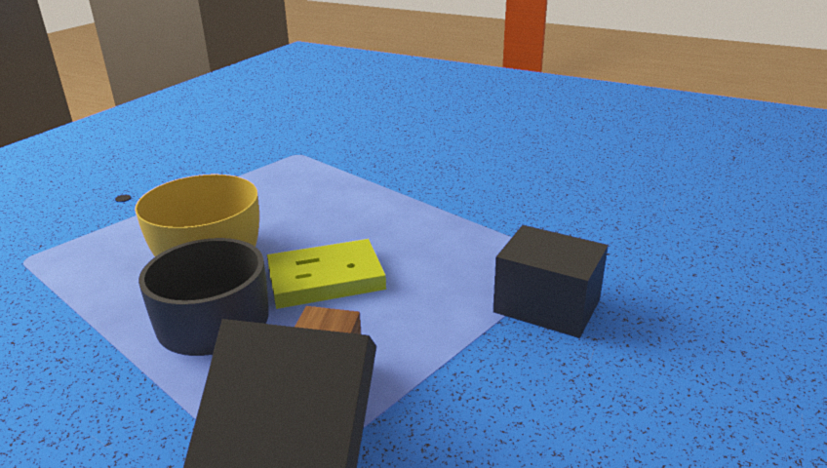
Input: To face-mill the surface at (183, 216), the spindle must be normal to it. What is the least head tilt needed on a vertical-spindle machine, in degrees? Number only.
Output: 76
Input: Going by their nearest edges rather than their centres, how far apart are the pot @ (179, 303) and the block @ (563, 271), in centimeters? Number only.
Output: 20
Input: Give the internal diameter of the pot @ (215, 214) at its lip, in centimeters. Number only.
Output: 11
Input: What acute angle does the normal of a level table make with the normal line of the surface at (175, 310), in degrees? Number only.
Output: 89
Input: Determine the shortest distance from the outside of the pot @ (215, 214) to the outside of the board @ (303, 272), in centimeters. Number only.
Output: 2
